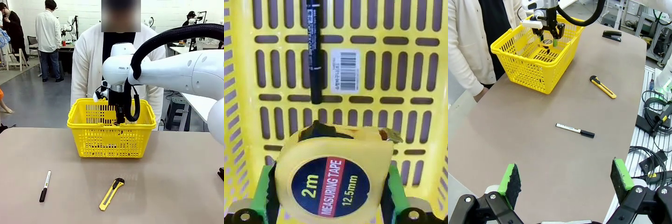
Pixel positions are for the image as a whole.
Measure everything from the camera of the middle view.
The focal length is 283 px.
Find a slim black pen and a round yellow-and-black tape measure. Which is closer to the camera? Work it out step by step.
Slim black pen: pixel (311, 21), depth ≈ 21.8 cm
Round yellow-and-black tape measure: pixel (334, 179), depth ≈ 12.3 cm
Depths: 12.3 < 21.8
Closer to the camera: round yellow-and-black tape measure
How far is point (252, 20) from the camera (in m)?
0.234
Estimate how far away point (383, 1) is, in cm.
22.0
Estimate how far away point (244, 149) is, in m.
0.263
